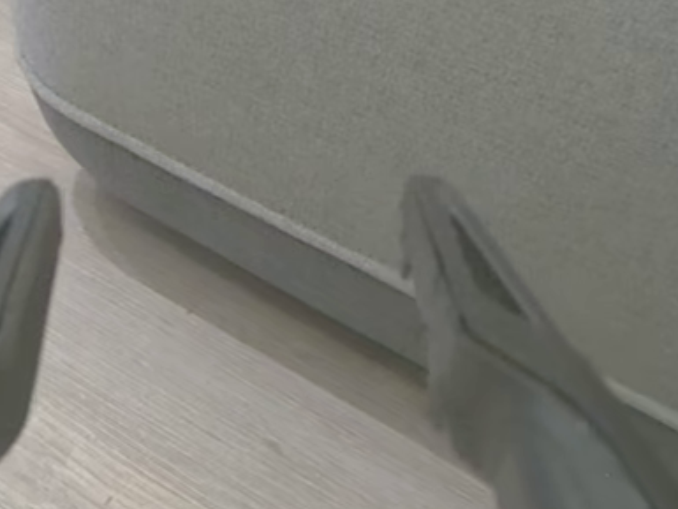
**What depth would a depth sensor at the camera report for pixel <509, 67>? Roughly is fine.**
0.37 m

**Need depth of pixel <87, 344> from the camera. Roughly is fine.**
0.52 m

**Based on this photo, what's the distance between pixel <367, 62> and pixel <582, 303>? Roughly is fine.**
0.15 m

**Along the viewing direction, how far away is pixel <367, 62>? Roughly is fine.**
0.39 m

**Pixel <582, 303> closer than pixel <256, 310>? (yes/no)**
yes

